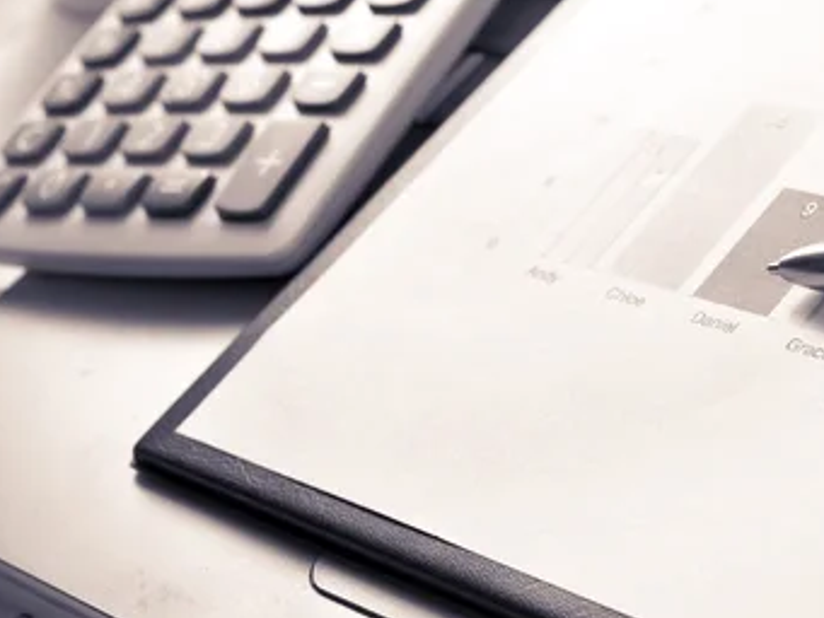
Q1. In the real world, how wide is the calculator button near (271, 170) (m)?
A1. Approximately 0.011 m.

